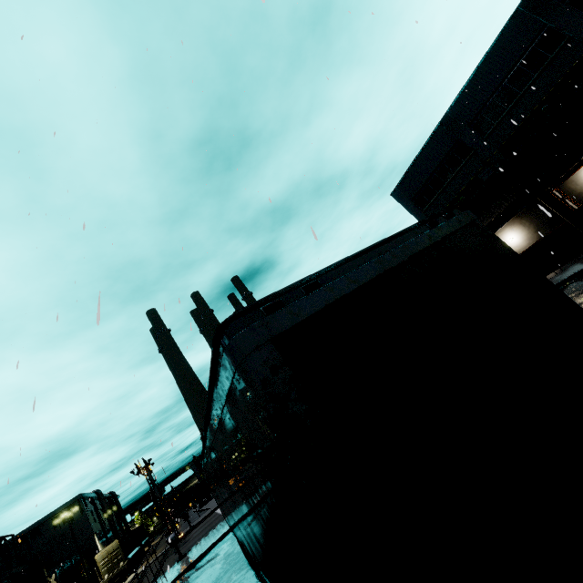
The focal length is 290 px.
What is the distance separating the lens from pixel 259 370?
1434mm

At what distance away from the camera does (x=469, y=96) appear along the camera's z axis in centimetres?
2419

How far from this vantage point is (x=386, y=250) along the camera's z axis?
2.19 metres

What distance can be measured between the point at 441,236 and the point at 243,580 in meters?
14.0

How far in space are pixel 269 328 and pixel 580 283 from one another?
17.8m

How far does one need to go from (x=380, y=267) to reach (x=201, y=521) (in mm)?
43058

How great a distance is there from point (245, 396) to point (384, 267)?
4.06 feet

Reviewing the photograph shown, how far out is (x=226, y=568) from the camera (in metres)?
13.2

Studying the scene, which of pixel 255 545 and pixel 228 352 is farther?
pixel 255 545

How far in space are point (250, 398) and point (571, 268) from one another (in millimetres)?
21378

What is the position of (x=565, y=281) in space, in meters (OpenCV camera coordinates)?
(13.95, -0.49, 14.86)

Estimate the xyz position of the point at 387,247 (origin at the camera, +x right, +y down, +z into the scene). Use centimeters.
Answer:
(73, -34, 222)

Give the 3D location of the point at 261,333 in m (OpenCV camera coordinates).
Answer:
(-0.15, 0.22, 1.50)

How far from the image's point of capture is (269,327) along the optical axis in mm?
1531

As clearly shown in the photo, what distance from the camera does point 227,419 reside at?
2.38 meters

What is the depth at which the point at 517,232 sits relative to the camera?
25.1 meters

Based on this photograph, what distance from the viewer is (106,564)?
34.2 m

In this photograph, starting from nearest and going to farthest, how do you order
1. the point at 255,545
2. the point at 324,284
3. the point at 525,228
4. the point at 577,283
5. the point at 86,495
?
the point at 324,284
the point at 255,545
the point at 577,283
the point at 525,228
the point at 86,495

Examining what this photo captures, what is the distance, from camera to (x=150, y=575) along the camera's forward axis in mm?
24734

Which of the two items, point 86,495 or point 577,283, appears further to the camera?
point 86,495

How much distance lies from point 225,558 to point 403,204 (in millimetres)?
32689

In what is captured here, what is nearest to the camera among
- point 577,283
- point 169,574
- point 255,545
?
point 255,545
